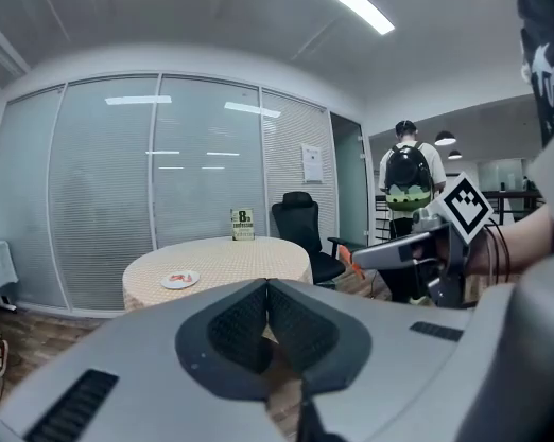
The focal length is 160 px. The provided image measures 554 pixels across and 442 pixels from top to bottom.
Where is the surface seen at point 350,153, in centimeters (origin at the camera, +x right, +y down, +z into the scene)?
(134.4, -118.5, 261.0)

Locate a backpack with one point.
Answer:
(407,180)

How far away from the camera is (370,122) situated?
2.36 meters

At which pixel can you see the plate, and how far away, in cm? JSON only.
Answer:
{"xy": [180, 278], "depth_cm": 57.6}

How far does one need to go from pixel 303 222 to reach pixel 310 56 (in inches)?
100.00

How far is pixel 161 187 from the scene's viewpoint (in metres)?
1.14

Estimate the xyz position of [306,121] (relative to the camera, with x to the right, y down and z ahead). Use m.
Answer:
(0.402, -1.279, 1.834)

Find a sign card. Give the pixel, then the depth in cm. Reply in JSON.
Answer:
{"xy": [241, 224], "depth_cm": 120.1}

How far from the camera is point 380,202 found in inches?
104.68

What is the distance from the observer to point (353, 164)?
2.63 metres

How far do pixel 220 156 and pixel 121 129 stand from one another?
959mm

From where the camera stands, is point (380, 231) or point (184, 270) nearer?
point (184, 270)

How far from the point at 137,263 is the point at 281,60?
271.8 cm

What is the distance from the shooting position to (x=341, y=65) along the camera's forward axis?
209.2cm

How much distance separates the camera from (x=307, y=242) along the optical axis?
1654 millimetres

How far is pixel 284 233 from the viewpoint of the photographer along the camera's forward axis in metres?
1.62

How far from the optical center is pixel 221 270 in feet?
2.25

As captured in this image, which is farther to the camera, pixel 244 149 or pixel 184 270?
pixel 244 149

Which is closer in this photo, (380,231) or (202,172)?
(202,172)

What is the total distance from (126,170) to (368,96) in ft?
12.39
